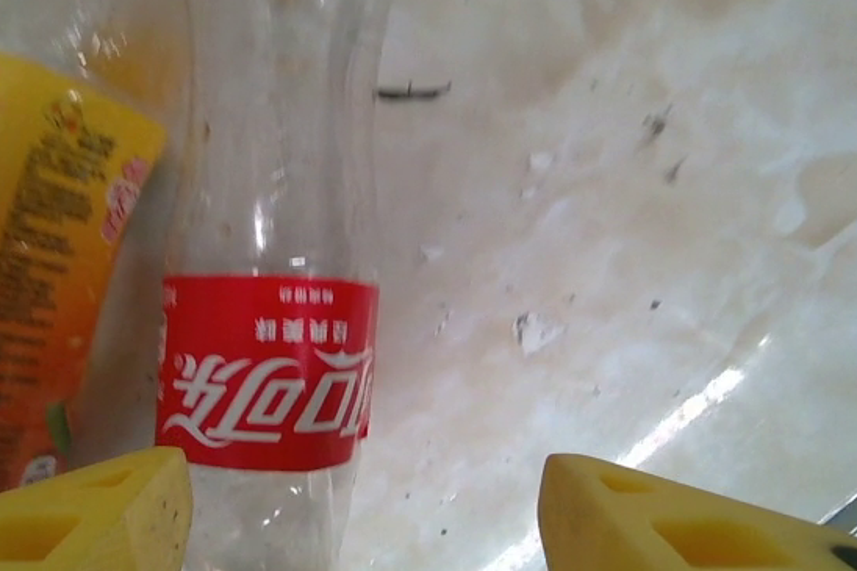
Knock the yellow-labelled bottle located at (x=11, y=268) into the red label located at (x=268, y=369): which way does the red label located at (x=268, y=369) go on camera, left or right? Right.
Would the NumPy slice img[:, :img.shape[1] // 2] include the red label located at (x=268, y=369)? Yes.
